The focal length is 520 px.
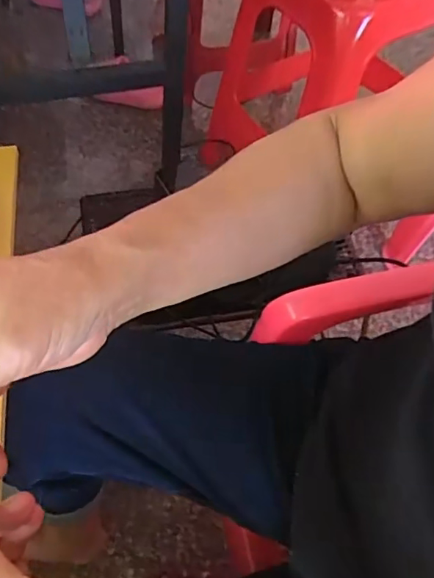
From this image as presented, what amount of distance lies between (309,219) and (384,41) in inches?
24.78

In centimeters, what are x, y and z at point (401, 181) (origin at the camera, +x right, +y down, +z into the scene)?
(10.8, -6.4, 33.7)

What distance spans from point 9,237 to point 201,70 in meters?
0.942

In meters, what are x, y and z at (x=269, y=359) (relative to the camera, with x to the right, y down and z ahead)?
(0.044, 0.065, 0.479)

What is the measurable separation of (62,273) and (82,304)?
0.016 metres

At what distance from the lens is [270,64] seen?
1.210 m

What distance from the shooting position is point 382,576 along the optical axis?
0.320 meters

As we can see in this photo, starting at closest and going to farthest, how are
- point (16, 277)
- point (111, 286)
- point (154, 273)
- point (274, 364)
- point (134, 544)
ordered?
1. point (16, 277)
2. point (111, 286)
3. point (154, 273)
4. point (274, 364)
5. point (134, 544)

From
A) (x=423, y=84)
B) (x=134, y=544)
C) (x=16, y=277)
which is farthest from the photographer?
(x=134, y=544)

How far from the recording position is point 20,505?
0.213 meters

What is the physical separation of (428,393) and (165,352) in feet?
0.738

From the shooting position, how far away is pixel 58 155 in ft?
4.066

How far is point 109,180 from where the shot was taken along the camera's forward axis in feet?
4.124

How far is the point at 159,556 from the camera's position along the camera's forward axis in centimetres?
77.9

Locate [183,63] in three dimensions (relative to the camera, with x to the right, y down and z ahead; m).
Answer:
(-0.090, -0.534, 1.275)

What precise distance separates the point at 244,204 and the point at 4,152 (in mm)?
300

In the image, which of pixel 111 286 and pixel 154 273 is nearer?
pixel 111 286

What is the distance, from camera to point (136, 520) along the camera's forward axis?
797mm

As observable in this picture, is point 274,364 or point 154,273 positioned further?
point 274,364

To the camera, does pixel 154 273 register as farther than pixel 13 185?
No

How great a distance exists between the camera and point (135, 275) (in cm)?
25.8

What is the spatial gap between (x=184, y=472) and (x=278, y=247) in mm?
220

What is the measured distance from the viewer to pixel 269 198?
337 millimetres
